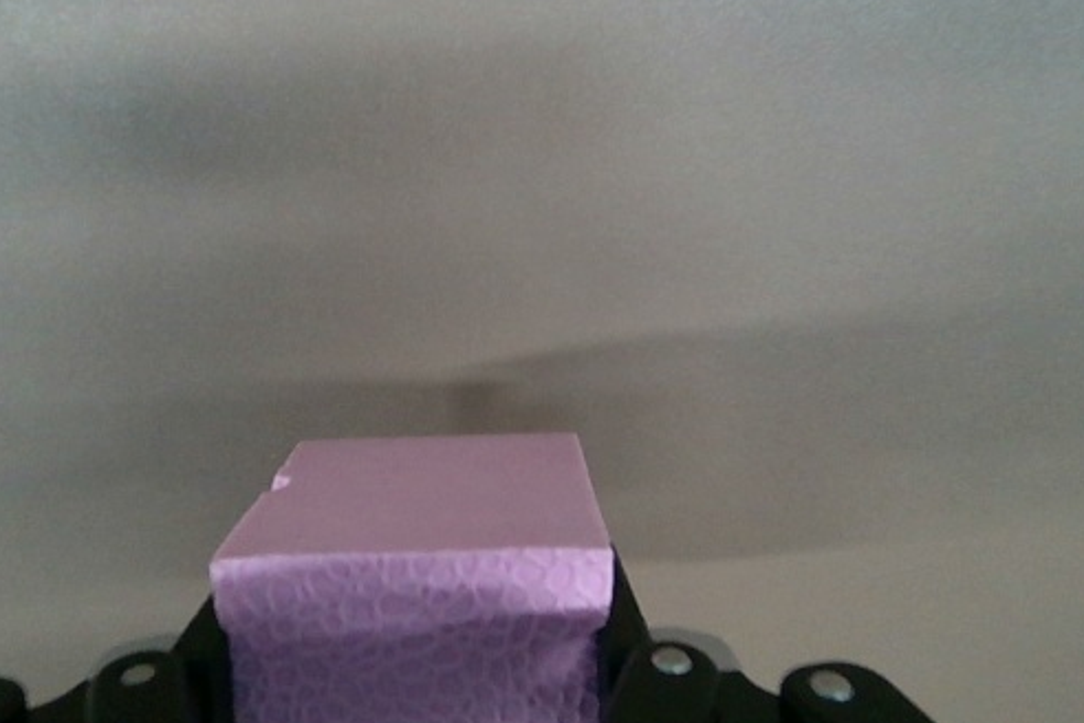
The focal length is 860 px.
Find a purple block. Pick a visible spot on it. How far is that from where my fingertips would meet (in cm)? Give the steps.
Where the fingertips would meet: pixel (429, 576), depth ≈ 16.4 cm
Purple block: pixel (415, 591), depth ≈ 11.9 cm
Forward = object depth − fingertip depth = 11.9 − 16.4 = -4.5 cm
Right of the fingertips ≈ 0.1 cm
Down from the fingertips ≈ -1.4 cm
Total distance = √(forward² + right² + down²) = √((-4.5)² + 0.1² + (-1.4)²) = 4.7 cm
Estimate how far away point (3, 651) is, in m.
0.263
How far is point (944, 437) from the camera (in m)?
0.220
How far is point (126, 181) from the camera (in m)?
0.213
